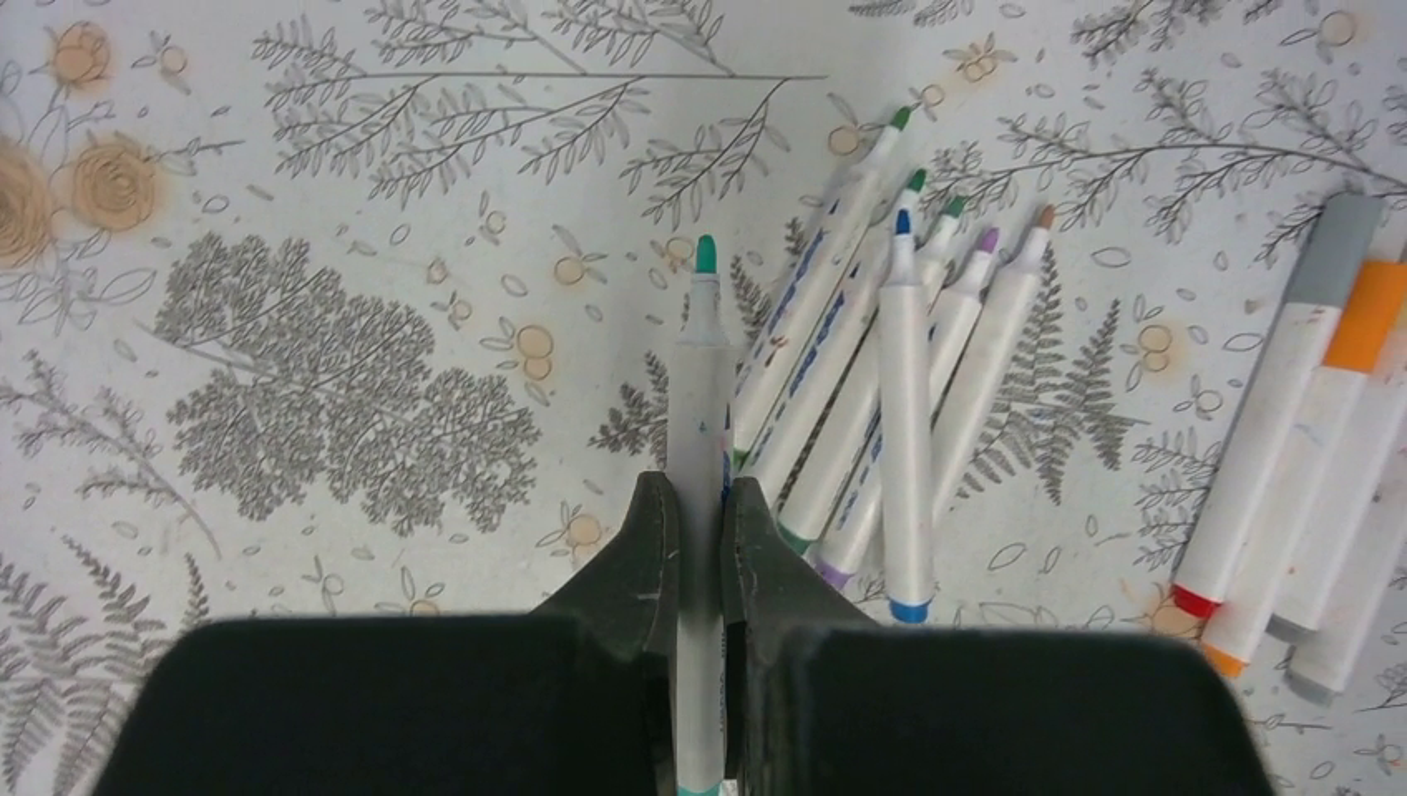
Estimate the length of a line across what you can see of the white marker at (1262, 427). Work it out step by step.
Physical span: about 12.3 cm
Edges: (1188, 612), (1356, 196)
Apparent span = sqrt((1356 - 1188)^2 + (612 - 196)^2) = 449 px
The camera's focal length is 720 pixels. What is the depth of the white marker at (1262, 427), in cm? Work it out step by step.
Distance = focal length * physical span / apparent span = 720 * 12.3 / 449 = 19.7 cm
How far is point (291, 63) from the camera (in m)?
0.214
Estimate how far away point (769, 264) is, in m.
0.211
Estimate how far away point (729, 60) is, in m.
0.205
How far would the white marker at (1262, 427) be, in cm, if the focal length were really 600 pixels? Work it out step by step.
Distance = focal length * physical span / apparent span = 600 * 12.3 / 449 = 16.4 cm
